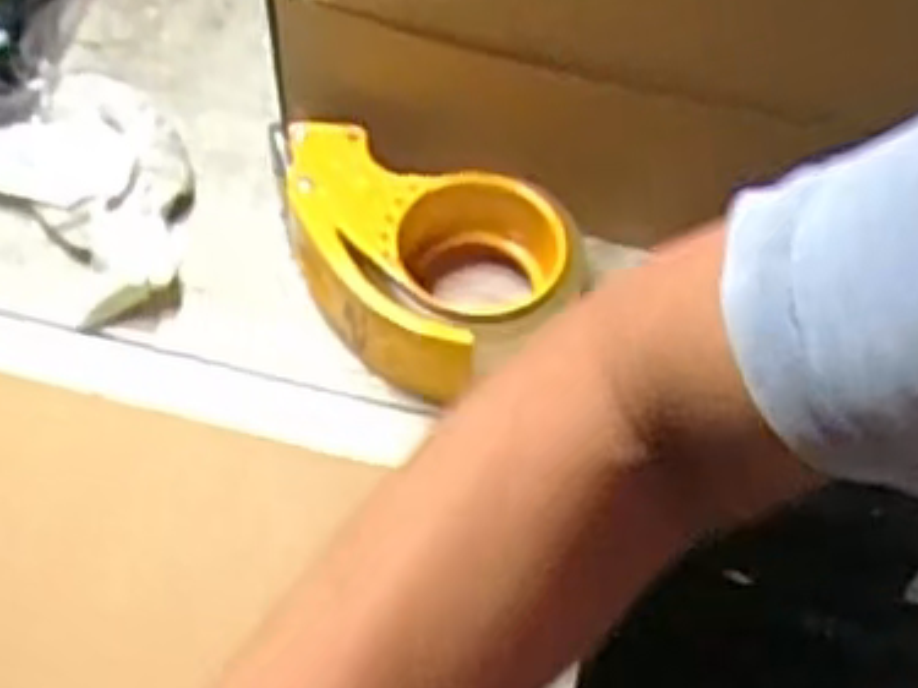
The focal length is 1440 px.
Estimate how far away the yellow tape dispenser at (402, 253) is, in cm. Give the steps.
Endpoints: (295, 258), (586, 260)
True size ≈ 13.5 cm
Size in pixels = √((586 − 295)² + (260 − 258)²) = 291 px
Depth = focal length × true size / size in pixels = 1440 × 13.5 / 291 = 66.8 cm
